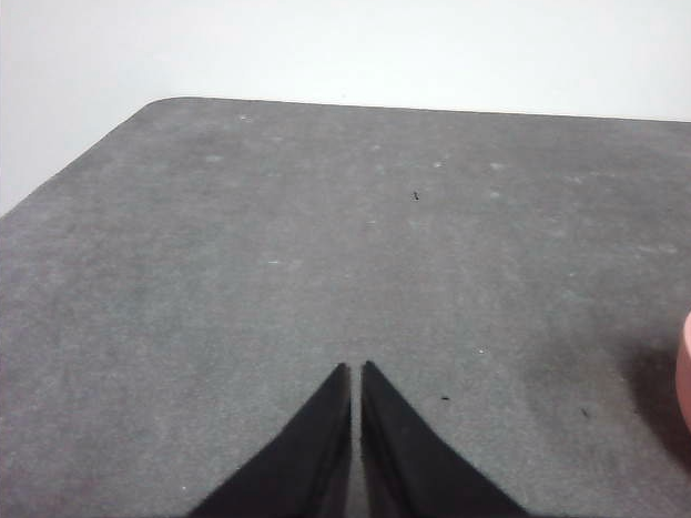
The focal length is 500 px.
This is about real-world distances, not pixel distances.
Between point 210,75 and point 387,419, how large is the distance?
0.679 meters

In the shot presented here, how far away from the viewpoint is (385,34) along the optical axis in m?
0.650

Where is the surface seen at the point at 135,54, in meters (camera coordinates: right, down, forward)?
(-0.275, -0.268, 0.670)

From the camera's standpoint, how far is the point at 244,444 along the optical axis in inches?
9.53

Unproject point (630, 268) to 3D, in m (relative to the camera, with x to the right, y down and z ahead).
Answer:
(0.216, 0.008, 0.379)

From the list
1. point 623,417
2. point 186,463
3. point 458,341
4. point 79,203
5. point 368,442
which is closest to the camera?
point 368,442

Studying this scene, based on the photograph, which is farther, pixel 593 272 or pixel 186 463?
pixel 593 272

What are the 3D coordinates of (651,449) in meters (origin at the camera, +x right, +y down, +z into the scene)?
(0.151, 0.094, 0.246)

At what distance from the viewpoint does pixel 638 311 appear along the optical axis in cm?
33.7

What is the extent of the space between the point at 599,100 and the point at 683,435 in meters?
0.561

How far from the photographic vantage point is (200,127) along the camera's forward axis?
60.6 cm

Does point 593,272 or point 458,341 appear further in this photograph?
point 593,272

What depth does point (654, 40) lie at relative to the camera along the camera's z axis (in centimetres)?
64.3

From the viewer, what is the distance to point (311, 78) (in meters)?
0.682

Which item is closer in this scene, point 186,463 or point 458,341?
point 186,463

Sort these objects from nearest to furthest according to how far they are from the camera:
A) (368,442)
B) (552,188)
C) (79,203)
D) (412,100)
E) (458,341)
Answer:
(368,442) < (458,341) < (79,203) < (552,188) < (412,100)

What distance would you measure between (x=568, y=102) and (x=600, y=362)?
0.506 m

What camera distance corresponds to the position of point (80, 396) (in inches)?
10.35

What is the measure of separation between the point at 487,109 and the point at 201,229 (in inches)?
18.33

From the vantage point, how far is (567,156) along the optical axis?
56.6cm

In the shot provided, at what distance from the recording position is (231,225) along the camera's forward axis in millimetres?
412

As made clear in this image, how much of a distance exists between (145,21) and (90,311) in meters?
0.480

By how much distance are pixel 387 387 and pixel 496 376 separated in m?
0.196
